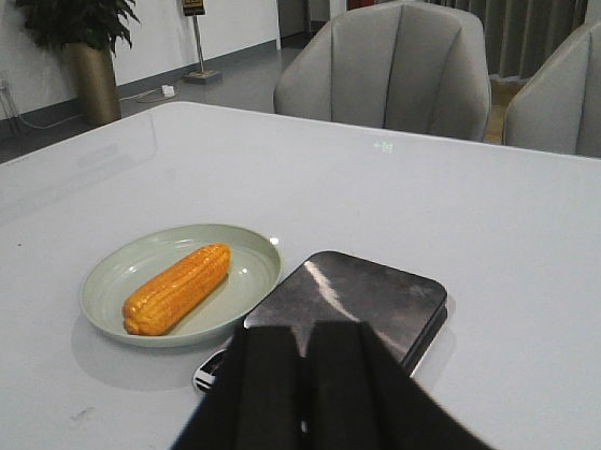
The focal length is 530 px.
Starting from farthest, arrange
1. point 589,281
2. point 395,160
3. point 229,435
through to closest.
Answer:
point 395,160 → point 589,281 → point 229,435

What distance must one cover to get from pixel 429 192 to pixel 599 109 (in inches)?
19.98

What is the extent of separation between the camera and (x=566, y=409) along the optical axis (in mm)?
391

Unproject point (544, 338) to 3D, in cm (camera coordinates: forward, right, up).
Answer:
(45.5, 20.6, -9.6)

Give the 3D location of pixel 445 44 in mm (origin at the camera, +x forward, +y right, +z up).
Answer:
(1111, 302, 376)

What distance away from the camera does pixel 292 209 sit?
27.17 inches

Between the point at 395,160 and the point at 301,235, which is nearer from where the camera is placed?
the point at 301,235

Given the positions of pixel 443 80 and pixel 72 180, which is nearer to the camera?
pixel 72 180

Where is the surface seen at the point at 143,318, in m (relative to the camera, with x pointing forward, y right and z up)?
(0.452, -0.134, -0.080)

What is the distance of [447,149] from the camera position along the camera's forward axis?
840 mm

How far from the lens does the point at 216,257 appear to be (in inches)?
20.62

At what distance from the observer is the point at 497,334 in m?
0.462

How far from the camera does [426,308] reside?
17.28 inches

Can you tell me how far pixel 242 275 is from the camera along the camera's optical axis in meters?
0.551

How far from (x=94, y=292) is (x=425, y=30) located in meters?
0.919

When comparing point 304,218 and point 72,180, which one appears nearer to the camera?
point 304,218

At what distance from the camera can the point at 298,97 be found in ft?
4.026

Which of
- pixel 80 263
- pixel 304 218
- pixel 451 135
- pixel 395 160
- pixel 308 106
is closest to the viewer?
pixel 80 263

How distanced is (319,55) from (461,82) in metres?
0.335

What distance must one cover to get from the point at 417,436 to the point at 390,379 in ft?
0.047

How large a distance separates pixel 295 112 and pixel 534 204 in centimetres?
68.7

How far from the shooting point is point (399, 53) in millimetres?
1194

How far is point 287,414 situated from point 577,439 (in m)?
0.361
